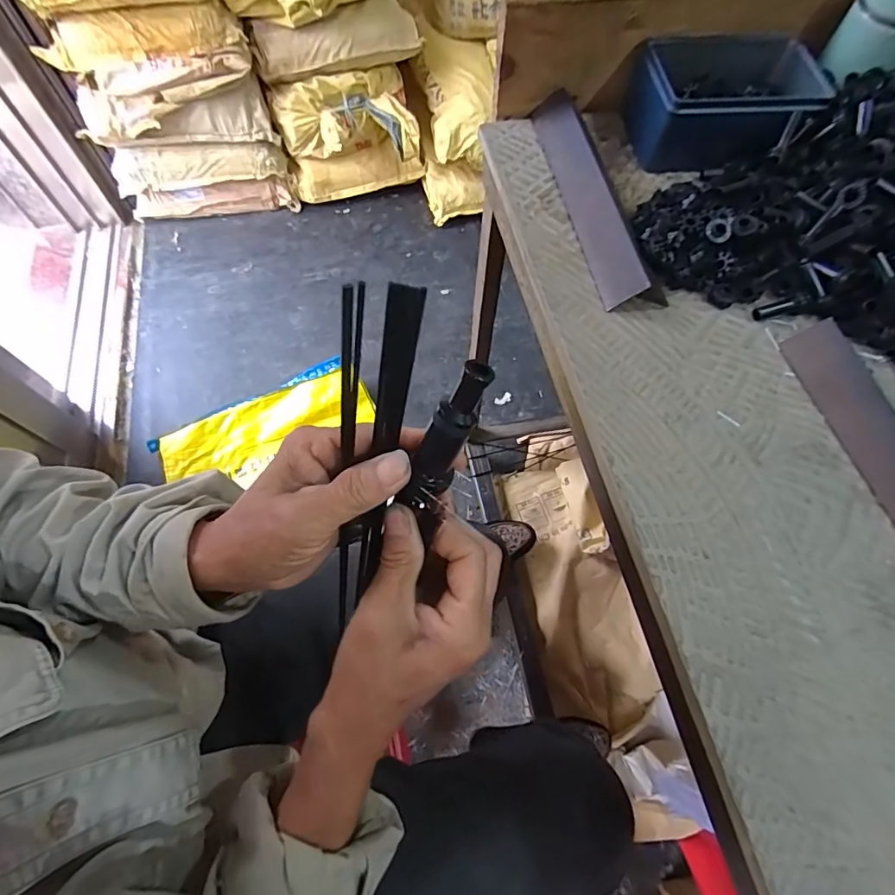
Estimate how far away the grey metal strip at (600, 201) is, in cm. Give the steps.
Edges: (543, 102), (631, 299)
True size ≈ 18.3 cm
Apparent size = √((631 - 543)² + (299 - 102)²) = 216 px
Focal length ≈ 490 px
Distance = focal length × true size / apparent size = 490 × 18.3 / 216 = 41.5 cm
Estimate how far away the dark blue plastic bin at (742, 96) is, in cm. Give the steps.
Edges: (623, 102), (833, 96)
True size ≈ 18.7 cm
Apparent size = √((833 - 623)² + (102 - 96)²) = 210 px
Distance = focal length × true size / apparent size = 490 × 18.7 / 210 = 43.6 cm
